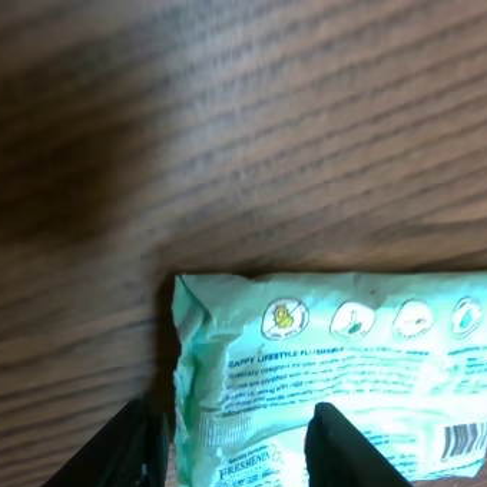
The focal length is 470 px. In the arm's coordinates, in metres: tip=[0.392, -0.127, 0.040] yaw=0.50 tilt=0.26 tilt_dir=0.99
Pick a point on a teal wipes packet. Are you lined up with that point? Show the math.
Teal wipes packet: pixel (393, 345)
Spot straight below the gripper: (206, 356)
Gap right in the image ≈ 0.055 m
Gap up in the image ≈ -0.005 m, ignoring height (the point only appears above the landing spot because of the viewpoint)
Image right, in the arm's axes = (cos(yaw), sin(yaw)) = (cos(0.50), sin(0.50)) = (0.878, 0.479)
Image up, in the arm's axes = (-sin(yaw), cos(yaw)) = (-0.479, 0.878)
Move = gap right · image right + gap up · image up = 0.055 · (0.878, 0.479) + (-0.005) · (-0.479, 0.878) = (0.051, 0.022) m
Target = tip + move = (0.392, -0.127) + (0.051, 0.022) = (0.443, -0.105) m
Distance to move = √(0.051² + 0.022²) = 0.056 m
Lined up (within 0.02 m)? 0.056 ≥ 0.02, so no
